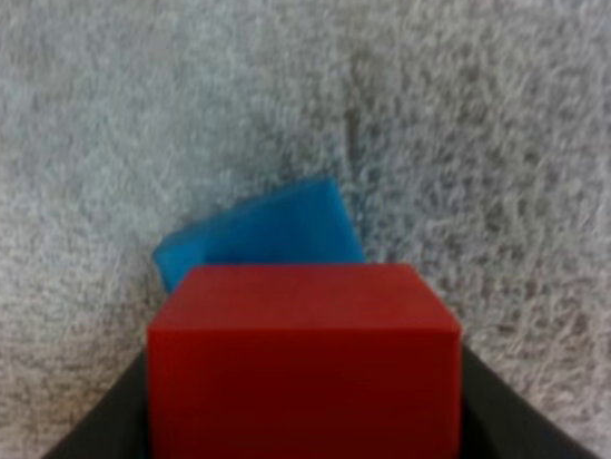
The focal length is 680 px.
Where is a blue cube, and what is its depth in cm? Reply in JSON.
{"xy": [260, 231], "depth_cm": 13.0}
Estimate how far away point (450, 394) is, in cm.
8.3
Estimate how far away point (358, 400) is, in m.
0.082
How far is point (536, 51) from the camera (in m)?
0.168
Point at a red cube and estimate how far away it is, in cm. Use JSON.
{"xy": [305, 360], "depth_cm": 8.2}
